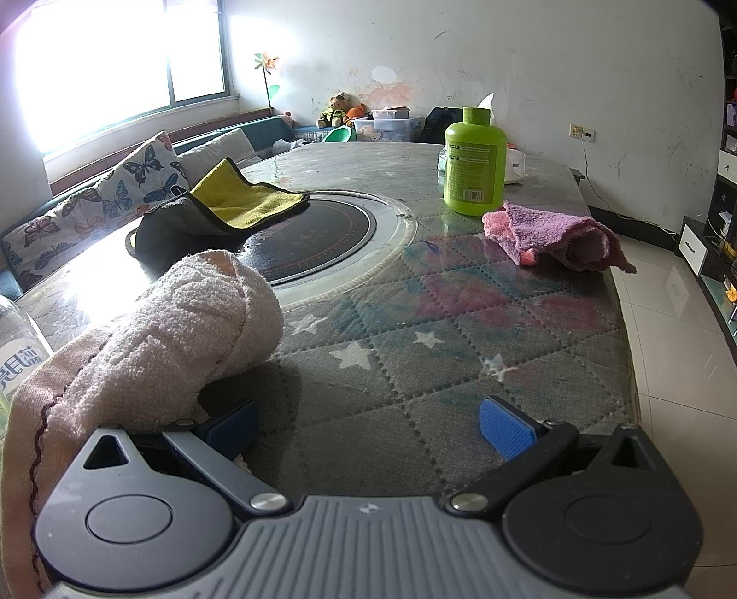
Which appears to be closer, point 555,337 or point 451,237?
point 555,337

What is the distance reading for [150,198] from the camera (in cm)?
149.1

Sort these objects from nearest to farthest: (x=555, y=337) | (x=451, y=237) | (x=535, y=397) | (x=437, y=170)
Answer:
(x=535, y=397), (x=555, y=337), (x=451, y=237), (x=437, y=170)

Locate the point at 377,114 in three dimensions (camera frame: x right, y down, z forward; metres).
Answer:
(0.078, -1.395, 2.042)

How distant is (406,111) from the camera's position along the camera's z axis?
6.527 feet

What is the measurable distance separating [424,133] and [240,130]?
4.083ft

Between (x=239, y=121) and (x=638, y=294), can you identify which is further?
(x=239, y=121)

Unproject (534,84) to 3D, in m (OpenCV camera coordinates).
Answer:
(1.071, -1.494, 1.602)

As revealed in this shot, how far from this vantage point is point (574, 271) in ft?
0.828

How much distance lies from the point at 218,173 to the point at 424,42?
86.87 inches

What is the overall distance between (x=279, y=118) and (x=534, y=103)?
6.383 ft

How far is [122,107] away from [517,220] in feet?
10.036

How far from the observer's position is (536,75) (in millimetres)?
1560

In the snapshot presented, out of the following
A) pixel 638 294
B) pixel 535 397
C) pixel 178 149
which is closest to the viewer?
pixel 535 397

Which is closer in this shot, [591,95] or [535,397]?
[535,397]

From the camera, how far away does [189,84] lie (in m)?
2.265

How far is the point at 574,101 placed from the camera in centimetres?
153.2

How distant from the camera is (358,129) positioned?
2124 millimetres

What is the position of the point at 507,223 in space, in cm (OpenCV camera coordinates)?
(12.8, -8.7, 28.4)

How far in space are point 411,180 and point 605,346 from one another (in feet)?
1.236

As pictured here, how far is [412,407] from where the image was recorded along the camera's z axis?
160mm

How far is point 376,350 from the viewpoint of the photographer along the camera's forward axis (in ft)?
0.637

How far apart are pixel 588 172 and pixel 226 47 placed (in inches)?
130.28
